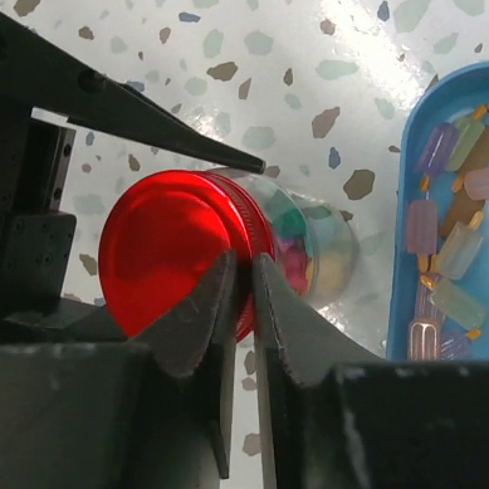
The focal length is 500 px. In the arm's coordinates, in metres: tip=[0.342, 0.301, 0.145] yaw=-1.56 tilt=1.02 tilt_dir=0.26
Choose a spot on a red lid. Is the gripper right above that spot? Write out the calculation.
Red lid: pixel (167, 229)
Spot straight below the gripper: (245, 264)
Offset right in the picture ≈ -0.029 m
Offset up in the picture ≈ 0.011 m
Picture right, in the arm's axes = (cos(yaw), sin(yaw)) = (cos(-1.56), sin(-1.56)) = (0.011, -1.000)
Picture up, in the arm's axes = (-sin(yaw), cos(yaw)) = (1.000, 0.011)
Move = offset right * picture right + offset up * picture up = -0.029 * (0.011, -1.000) + 0.011 * (1.000, 0.011) = (0.011, 0.029) m
New position = tip + move = (0.342, 0.301) + (0.011, 0.029) = (0.353, 0.330) m
Length of the move = sqrt(0.011^2 + 0.029^2) = 0.031 m
Lined up (within 0.02 m)? 0.031 >= 0.02, so no
